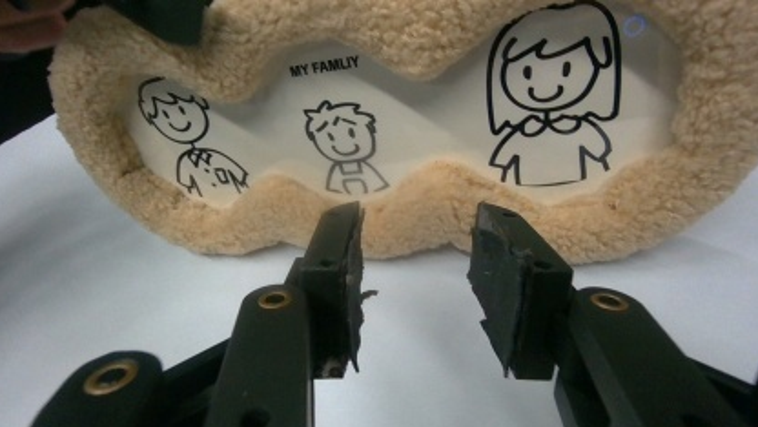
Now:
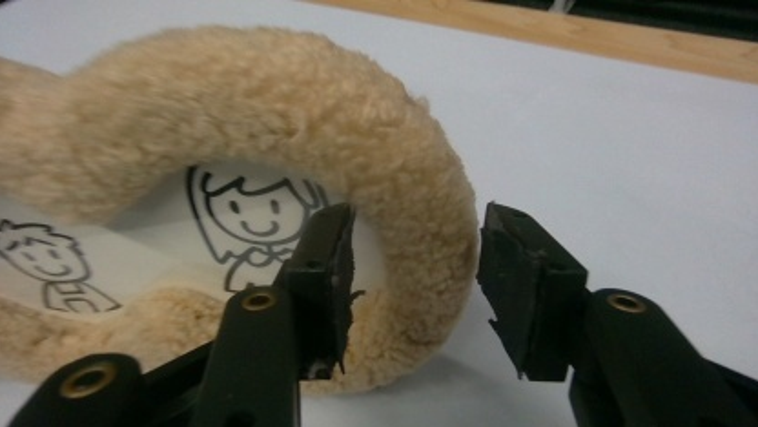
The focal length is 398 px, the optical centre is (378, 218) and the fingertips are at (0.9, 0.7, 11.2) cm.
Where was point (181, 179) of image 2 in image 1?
[487, 47]
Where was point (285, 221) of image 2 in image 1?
[571, 83]
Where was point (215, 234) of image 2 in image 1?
[500, 103]
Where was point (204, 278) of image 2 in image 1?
[473, 151]
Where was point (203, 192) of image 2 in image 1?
[503, 59]
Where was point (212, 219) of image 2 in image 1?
[502, 87]
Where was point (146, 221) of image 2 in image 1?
[442, 94]
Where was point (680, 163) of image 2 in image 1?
out of view
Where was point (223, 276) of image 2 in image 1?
[493, 148]
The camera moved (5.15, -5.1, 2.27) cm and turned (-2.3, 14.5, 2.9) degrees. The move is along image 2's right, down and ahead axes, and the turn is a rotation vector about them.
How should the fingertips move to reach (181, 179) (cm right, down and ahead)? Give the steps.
Same point in image 1: (487, 47)
Lens distortion: small
With the camera's turn undone = (487, 47) rotated by (2.3, -14.5, -2.9) degrees = (376, 31)
Parallax in x = 376 − 181 = 195 px
Pixels from centre = 376 − 378 = -2 px
Depth = (focal length × move right − pixels from centre × move ahead) / parallax = (398 × 5.15 − (-2) × 2.27) / 195 = (2049.7 − (-4.54)) / 195 = 2054.24 / 195 = 10.5 cm
Right of the camera = (x − centre x) × depth / focal length = (181 − 378) × 10.5 / 398 = -5.2 cm
Down from the camera = (y − centre y) × depth / focal length = (179 − 218) × 10.5 / 398 = -1.0 cm
From the fingertips = (right, down, depth) − fingertips = (-5.2, -1.0, 10.5) − (0.9, 0.7, 11.2) = (-6.1, -1.7, -0.7) cm
Is that point where the fingertips would close? no
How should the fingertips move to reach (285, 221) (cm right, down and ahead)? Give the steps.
Same point in image 1: (571, 83)
Lens distortion: small
With the camera's turn undone = (571, 83) rotated by (2.3, -14.5, -2.9) degrees = (453, 70)
Parallax in x = 453 − 285 = 168 px
Pixels from centre = 453 − 378 = 75 px
Depth = (focal length × move right − pixels from centre × move ahead) / parallax = (398 × 5.15 − 75 × 2.27) / 168 = (2049.7 − 170.25) / 168 = 1879.45 / 168 = 11.2 cm
Right of the camera = (x − centre x) × depth / focal length = (285 − 378) × 11.2 / 398 = -2.6 cm
Down from the camera = (y − centre y) × depth / focal length = (221 − 218) × 11.2 / 398 = 0.1 cm
From the fingertips = (right, down, depth) − fingertips = (-2.6, 0.1, 11.2) − (0.9, 0.7, 11.2) = (-3.5, -0.6, 0.0) cm
Is that point where the fingertips would close? maybe
